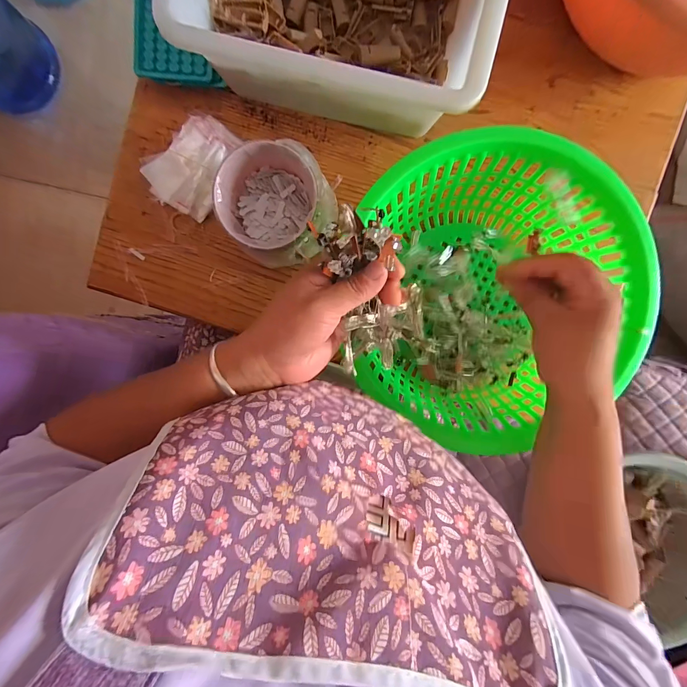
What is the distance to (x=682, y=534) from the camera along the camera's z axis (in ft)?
1.68

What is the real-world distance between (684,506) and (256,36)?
862mm

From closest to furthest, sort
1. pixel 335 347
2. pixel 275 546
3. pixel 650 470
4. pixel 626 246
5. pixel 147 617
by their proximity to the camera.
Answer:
pixel 147 617 < pixel 275 546 < pixel 335 347 < pixel 626 246 < pixel 650 470

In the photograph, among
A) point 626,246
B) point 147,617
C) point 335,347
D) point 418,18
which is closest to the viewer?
point 147,617

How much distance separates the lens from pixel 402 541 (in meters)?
0.20

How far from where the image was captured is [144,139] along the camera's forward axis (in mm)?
439

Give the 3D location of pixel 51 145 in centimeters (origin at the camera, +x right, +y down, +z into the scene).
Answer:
(-82.4, -55.8, 94.3)

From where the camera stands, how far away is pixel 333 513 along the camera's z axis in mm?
190

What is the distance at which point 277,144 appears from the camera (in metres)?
0.36

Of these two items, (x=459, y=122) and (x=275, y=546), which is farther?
(x=459, y=122)

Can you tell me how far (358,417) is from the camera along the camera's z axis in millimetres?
255

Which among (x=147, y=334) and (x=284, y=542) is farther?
(x=147, y=334)

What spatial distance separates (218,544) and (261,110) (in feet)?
1.60

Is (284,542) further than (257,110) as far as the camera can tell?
No

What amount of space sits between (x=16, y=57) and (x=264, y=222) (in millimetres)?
1000

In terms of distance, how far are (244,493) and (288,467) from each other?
28 mm

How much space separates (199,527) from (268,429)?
65 millimetres

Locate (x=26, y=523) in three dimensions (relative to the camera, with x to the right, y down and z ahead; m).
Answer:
(-0.161, 0.091, 0.170)

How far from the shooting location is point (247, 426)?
0.697 ft

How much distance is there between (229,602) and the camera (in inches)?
6.00

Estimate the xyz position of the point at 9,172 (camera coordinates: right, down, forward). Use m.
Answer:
(-0.891, -0.457, 0.892)

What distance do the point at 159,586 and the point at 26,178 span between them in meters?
1.25

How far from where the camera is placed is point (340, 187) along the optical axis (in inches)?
17.52
